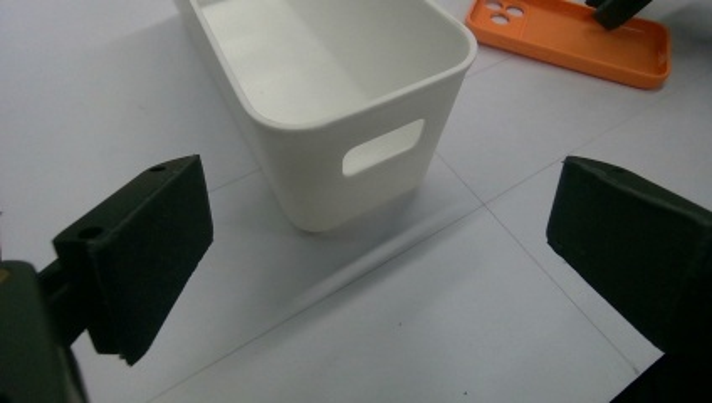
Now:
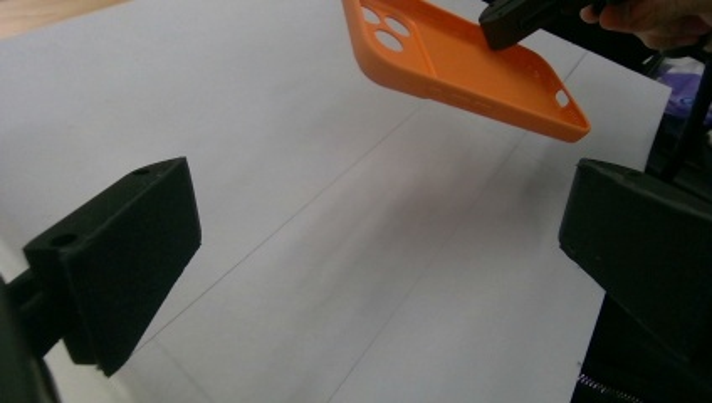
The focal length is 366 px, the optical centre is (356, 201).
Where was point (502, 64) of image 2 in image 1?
moved
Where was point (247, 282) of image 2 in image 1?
[468, 91]
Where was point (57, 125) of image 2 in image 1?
out of view
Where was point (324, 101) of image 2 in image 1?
out of view
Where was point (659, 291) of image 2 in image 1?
on the gripper
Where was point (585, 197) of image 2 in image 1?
on the gripper
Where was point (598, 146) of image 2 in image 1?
out of view
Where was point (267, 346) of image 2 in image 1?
[482, 133]
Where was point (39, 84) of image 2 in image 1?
out of view
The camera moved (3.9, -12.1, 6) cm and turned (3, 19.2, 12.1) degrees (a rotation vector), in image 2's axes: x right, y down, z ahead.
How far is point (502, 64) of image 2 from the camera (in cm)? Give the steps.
Same point in image 1: it moved, so can't triangulate
Estimated depth ≈ 23.2 cm
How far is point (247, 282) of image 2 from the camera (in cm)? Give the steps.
Same point in image 1: (468, 91)
Lens distortion: small
Corrected for the turn = (468, 91) rotated by (-3, -19.2, -12.1) degrees = (320, 108)
Parallax in y = 108 - 282 = -174 px
Pixels from centre = 108 - 201 = -93 px
Depth = (focal length × move down - pixels from centre × move ahead) / parallax = (366 × (-12.1) - (-93) × 6) / (-174) = (-4428.6 - (-558)) / (-174) = -3870.6 / (-174) = 22.2 cm
